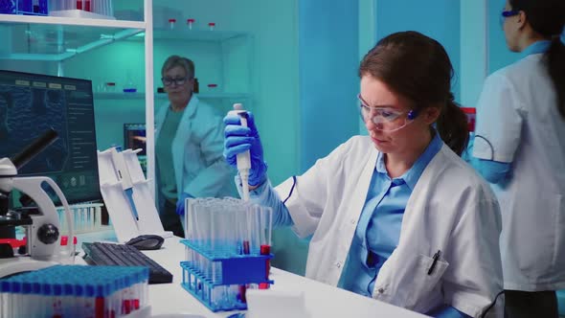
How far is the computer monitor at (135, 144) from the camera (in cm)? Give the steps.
Endpoints: (143, 124), (144, 172)
True size ≈ 30.2 cm
Size in pixels = √((144 − 143)² + (172 − 124)²) = 48 px
Focal length ≈ 660 px
Depth = focal length × true size ÷ size in pixels = 660 × 30.2 ÷ 48 = 415.2 cm
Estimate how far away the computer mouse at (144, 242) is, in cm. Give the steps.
Endpoints: (125, 242), (163, 242)
True size ≈ 11.3 cm
Size in pixels = 163 − 125 = 38 px
Depth = focal length × true size ÷ size in pixels = 660 × 11.3 ÷ 38 = 196.3 cm
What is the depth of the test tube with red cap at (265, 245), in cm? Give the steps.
Endpoints: (266, 209), (263, 289)
True size ≈ 15.8 cm
Size in pixels = √((266 − 263)² + (289 − 209)²) = 80 px
Depth = focal length × true size ÷ size in pixels = 660 × 15.8 ÷ 80 = 130.3 cm
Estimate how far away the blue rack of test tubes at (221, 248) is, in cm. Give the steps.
Endpoints: (226, 197), (226, 311)
True size ≈ 22.2 cm
Size in pixels = 311 − 197 = 114 px
Depth = focal length × true size ÷ size in pixels = 660 × 22.2 ÷ 114 = 128.5 cm
